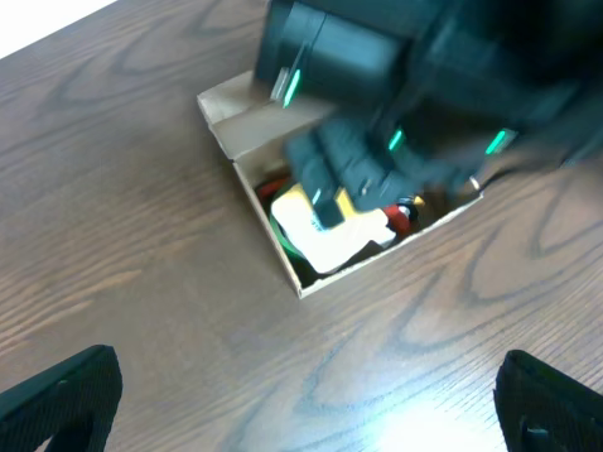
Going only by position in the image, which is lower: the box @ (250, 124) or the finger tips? the finger tips
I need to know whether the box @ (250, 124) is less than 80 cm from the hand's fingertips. yes
